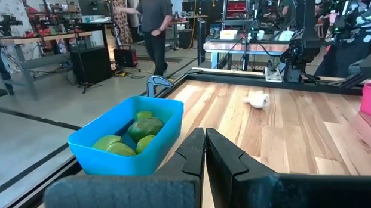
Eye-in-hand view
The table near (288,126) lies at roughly 0.42 m from the camera.
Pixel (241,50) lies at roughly 1.63 m from the camera.
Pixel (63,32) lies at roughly 3.28 m from the camera.
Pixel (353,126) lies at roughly 0.41 m from the camera.
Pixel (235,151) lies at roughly 0.07 m from the camera.
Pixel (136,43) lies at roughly 5.72 m from the camera.
